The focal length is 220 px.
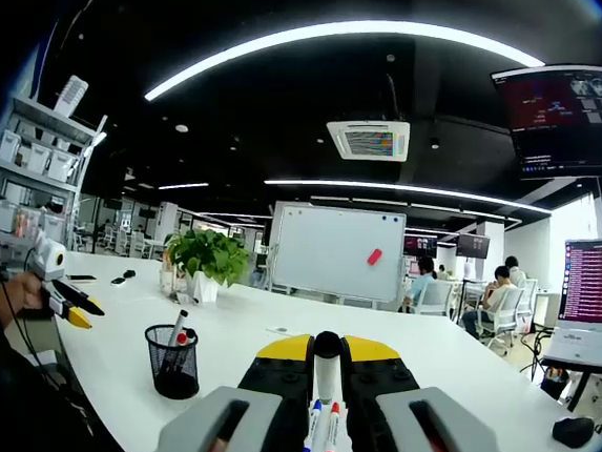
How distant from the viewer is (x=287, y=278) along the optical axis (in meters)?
1.57

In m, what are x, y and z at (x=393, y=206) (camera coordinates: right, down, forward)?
(2.192, -0.481, 4.945)

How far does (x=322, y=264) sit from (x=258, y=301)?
1.967ft

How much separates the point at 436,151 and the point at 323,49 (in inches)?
86.70

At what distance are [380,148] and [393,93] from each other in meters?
0.84

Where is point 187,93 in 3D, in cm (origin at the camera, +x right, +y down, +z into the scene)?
(-151.8, -174.4, 223.6)

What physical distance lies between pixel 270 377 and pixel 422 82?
2507mm

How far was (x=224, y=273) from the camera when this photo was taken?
0.84 meters

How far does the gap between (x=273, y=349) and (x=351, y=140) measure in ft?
9.20

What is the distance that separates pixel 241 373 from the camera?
0.35 meters

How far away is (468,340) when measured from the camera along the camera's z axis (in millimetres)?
547

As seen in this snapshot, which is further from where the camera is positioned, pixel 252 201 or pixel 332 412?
pixel 252 201

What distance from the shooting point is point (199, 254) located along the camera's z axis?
0.78m

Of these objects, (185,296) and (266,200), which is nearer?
(185,296)

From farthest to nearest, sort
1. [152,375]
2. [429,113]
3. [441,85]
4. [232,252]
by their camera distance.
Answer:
[429,113] > [441,85] > [232,252] > [152,375]

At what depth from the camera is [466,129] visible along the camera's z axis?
2.04m

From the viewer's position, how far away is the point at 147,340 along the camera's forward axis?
22.9 centimetres

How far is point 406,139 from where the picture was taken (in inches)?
89.19

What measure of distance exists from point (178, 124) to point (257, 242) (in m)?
3.05

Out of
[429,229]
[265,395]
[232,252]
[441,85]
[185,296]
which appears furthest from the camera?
[429,229]

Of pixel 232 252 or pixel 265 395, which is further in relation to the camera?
pixel 232 252

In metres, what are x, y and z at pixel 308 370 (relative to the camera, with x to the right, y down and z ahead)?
(0.002, 0.055, 0.072)

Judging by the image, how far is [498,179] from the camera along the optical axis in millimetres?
2771
